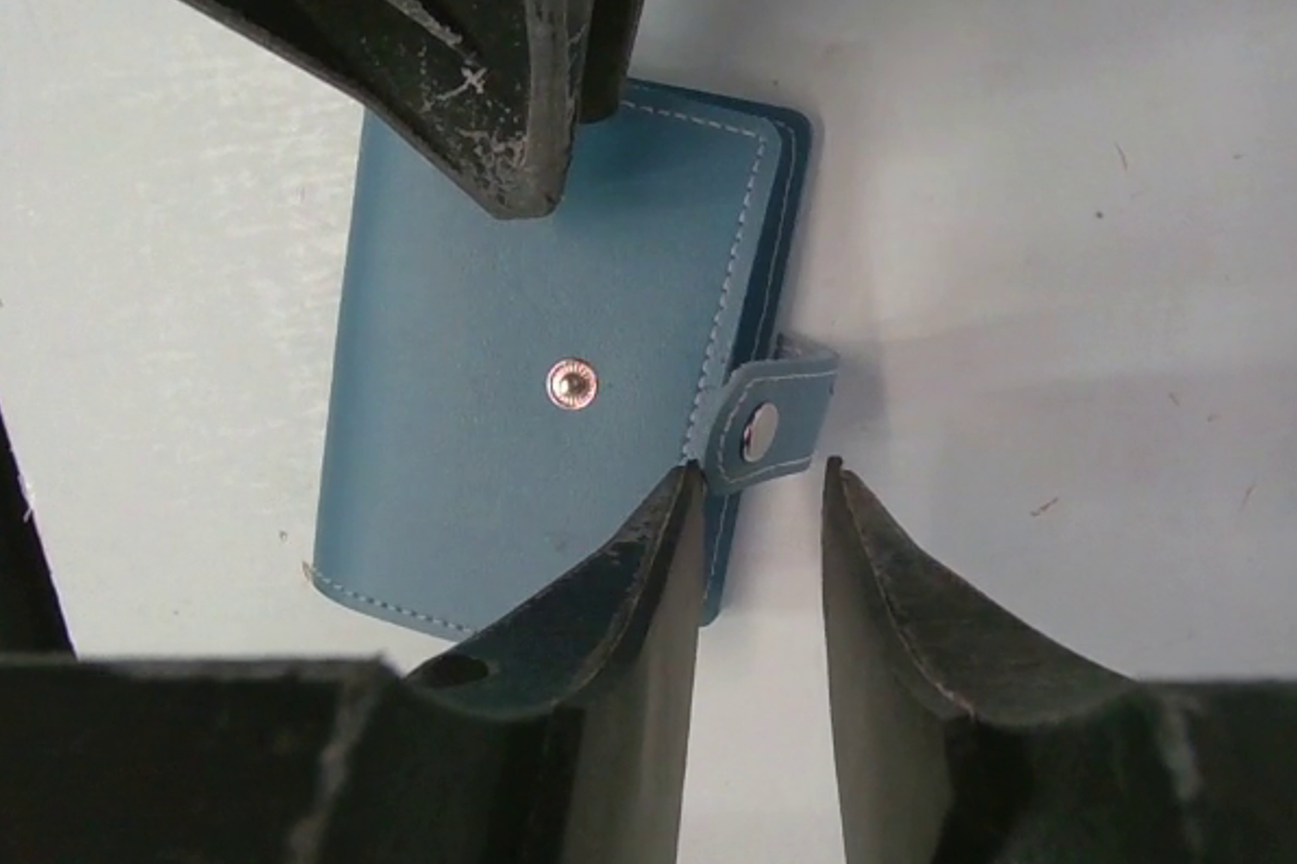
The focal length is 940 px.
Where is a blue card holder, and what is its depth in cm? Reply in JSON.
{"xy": [566, 358], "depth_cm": 16.7}
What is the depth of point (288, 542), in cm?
19.5
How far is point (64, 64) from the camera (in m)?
0.174
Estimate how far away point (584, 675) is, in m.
0.072
